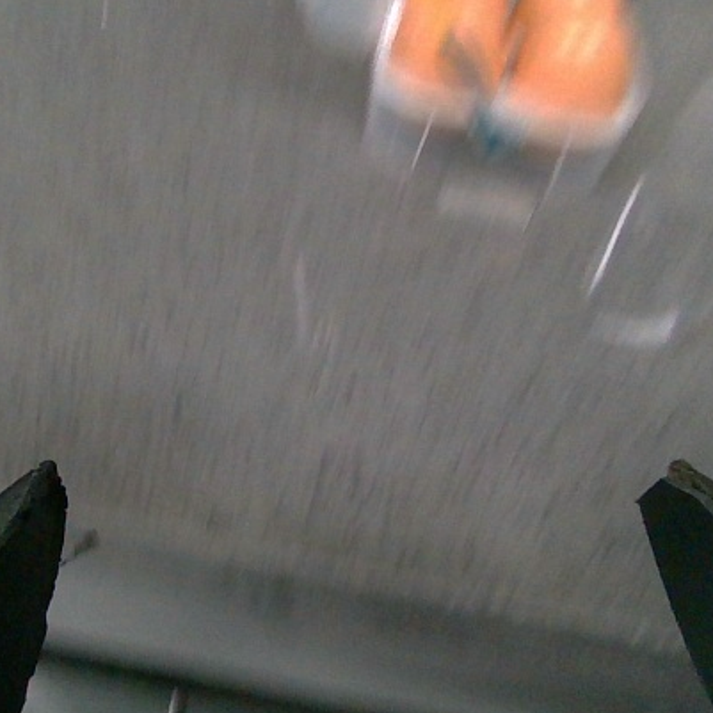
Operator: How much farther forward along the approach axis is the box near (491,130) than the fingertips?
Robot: 17.9 cm
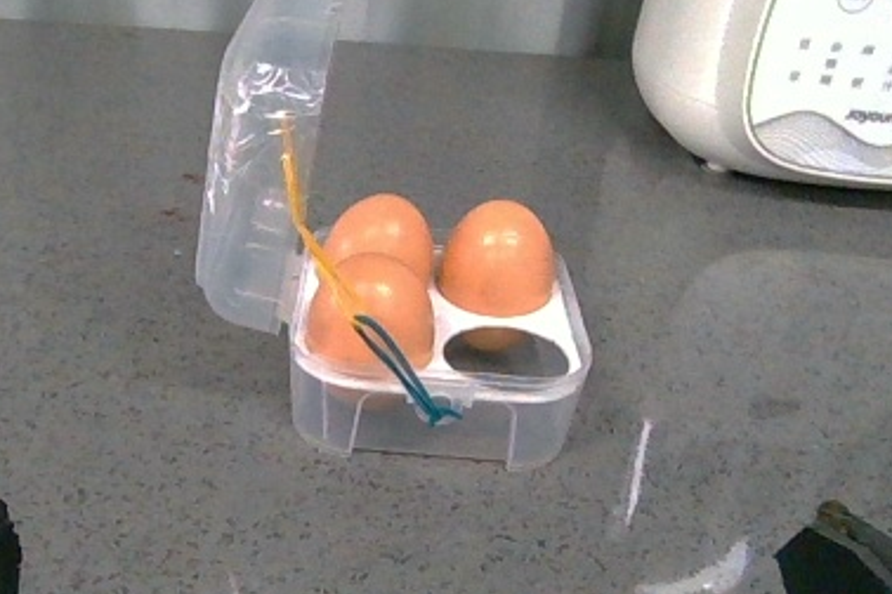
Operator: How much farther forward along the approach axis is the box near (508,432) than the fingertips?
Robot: 17.4 cm
